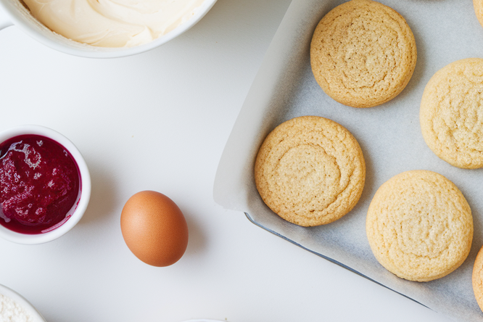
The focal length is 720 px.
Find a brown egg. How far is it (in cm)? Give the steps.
Pixel: (154, 228)
Edge pixels: (135, 193), (172, 263)
Size in pixels = √((172 - 135)² + (263 - 193)²) = 79 px
Actual size ≈ 5.6 cm
Distance from the camera = focal length × actual size / size in pixels = 720 × 5.6 / 79 = 51.0 cm
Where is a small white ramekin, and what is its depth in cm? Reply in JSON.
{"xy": [10, 231], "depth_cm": 49.9}
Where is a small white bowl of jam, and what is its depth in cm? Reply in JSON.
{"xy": [30, 184], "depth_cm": 49.7}
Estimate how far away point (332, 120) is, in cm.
53.0
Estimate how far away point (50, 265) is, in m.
0.539
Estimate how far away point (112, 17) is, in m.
0.459
